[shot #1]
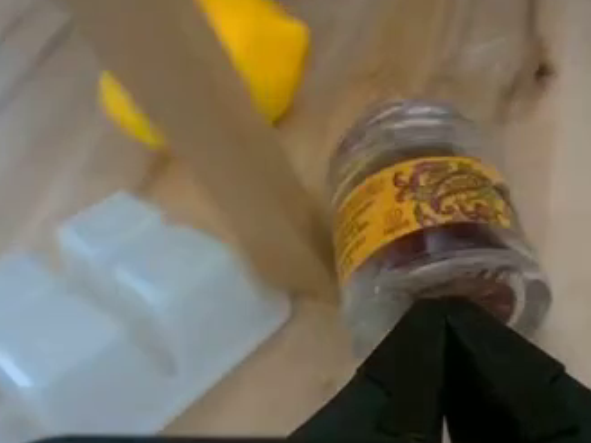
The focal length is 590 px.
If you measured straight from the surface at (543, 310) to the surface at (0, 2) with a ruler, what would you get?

38.7cm.

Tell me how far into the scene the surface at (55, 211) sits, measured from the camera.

21.3cm.

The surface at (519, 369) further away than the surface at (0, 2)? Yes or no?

No.

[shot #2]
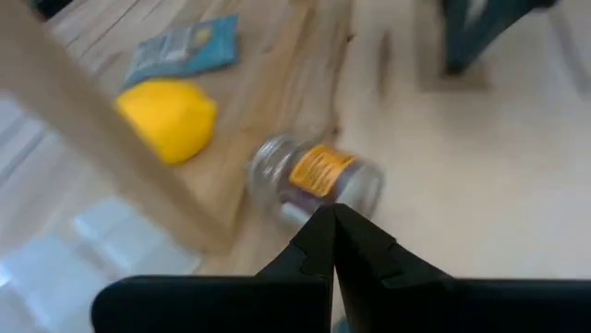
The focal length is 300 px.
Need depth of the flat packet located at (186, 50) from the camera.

24.2cm.

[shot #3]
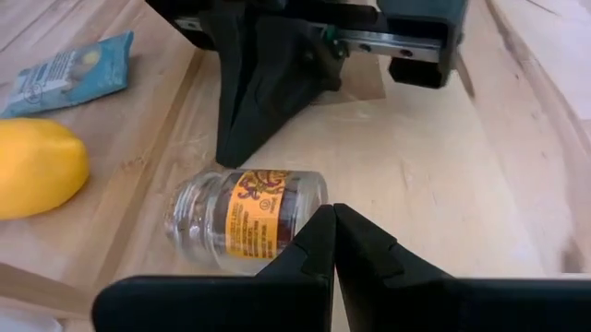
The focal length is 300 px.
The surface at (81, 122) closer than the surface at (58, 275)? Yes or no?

No.

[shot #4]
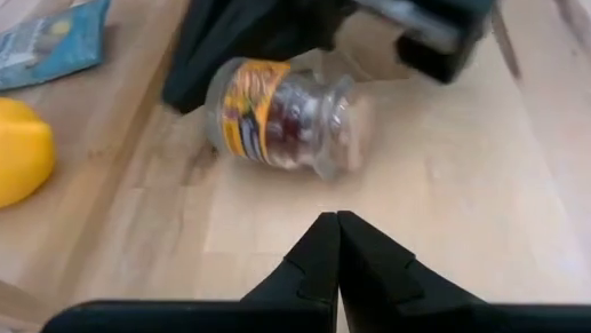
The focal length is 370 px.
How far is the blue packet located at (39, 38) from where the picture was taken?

22.9cm.

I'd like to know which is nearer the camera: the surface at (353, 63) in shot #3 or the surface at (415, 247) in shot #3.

The surface at (415, 247) in shot #3.

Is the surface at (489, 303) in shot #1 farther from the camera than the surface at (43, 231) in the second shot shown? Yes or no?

No.

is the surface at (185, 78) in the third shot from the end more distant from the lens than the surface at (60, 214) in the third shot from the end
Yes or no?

Yes.

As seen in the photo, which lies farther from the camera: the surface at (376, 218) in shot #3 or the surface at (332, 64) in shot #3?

The surface at (332, 64) in shot #3.

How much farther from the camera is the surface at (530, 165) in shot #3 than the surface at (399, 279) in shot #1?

2.6cm.

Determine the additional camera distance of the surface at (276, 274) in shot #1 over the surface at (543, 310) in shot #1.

3.6cm.

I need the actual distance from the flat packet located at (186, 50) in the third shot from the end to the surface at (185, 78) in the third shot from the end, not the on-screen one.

2.3cm.

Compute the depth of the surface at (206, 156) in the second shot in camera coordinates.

18.4cm.

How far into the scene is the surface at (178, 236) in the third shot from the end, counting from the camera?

13.2cm.

